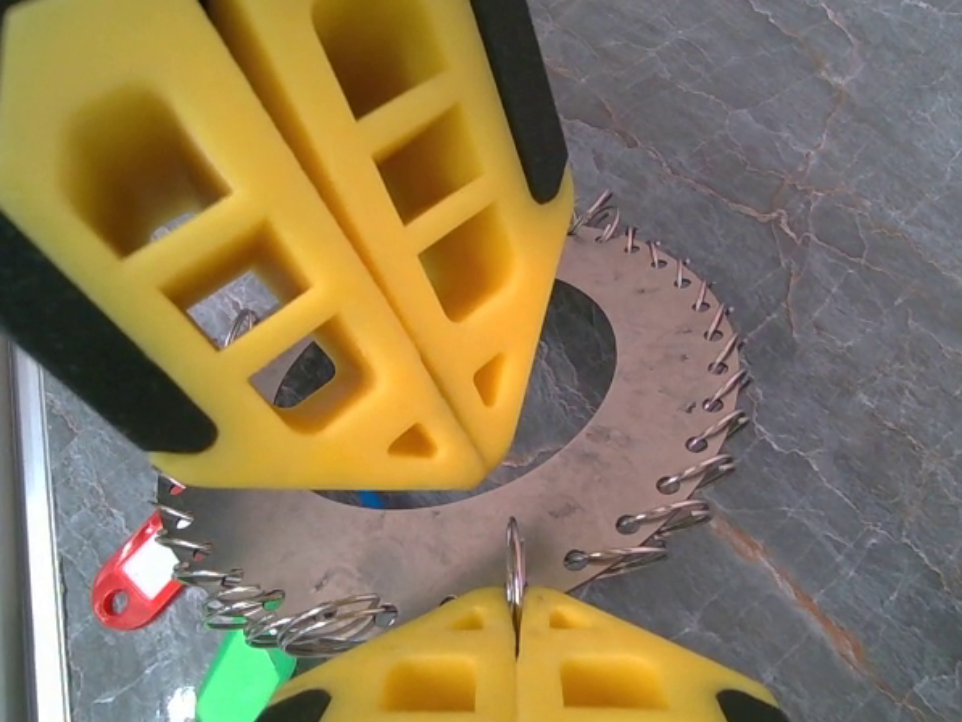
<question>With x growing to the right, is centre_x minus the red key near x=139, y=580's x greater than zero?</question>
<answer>yes</answer>
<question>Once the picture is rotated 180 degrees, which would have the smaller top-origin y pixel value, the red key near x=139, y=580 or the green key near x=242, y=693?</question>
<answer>the green key</answer>
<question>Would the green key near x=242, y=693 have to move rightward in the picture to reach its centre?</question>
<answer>yes</answer>
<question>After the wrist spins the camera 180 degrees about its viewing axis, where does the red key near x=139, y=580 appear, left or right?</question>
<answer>right</answer>
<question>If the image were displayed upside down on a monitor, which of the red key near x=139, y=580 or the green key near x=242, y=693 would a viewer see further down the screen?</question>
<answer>the red key</answer>
